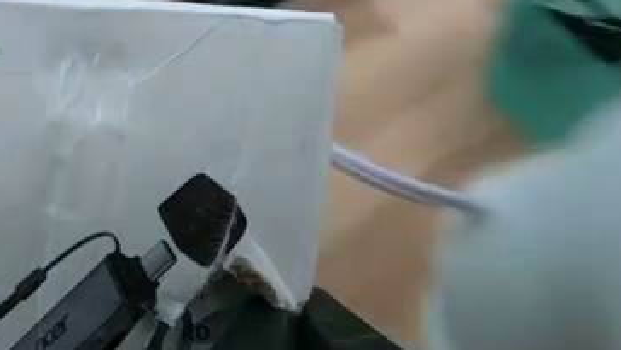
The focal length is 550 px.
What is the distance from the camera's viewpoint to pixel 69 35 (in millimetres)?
96

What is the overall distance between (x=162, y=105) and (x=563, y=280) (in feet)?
0.414

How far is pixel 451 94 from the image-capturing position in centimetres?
31.3

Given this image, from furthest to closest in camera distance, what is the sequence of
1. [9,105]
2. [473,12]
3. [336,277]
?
[473,12] → [336,277] → [9,105]

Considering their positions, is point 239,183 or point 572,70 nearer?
point 239,183

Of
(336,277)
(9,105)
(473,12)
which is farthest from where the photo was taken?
(473,12)

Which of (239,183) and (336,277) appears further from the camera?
(336,277)

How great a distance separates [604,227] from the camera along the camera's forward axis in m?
0.160

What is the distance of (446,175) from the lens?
0.291 meters

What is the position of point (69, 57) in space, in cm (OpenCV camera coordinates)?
(-4.3, -2.1, 9.6)

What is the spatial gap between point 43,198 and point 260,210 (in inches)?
1.56

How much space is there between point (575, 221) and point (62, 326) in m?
0.141

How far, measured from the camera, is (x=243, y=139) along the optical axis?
99 mm

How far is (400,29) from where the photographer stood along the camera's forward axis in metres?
0.329

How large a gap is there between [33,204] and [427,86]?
0.252 metres

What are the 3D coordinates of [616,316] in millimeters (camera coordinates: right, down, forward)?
(80, 37, 152)

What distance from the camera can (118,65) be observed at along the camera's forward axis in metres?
0.097

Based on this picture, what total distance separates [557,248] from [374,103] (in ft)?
0.505

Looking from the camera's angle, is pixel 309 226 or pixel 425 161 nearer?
pixel 309 226

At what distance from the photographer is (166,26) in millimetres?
97

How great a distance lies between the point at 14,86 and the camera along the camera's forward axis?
0.095 meters

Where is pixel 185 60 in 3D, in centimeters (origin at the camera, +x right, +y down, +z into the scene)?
(-2.2, -2.0, 9.8)

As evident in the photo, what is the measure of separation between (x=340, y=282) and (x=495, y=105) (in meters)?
0.133
